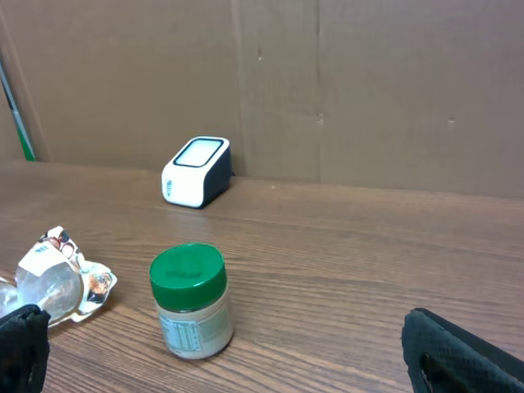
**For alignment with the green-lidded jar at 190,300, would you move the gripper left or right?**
left

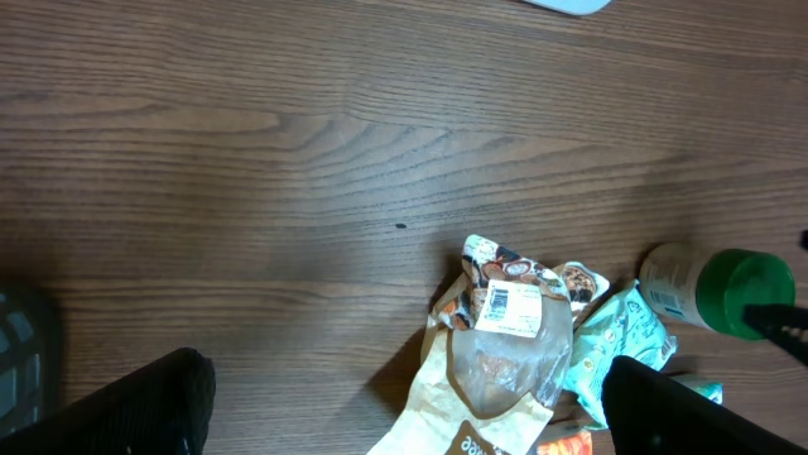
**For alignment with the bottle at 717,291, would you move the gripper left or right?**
right

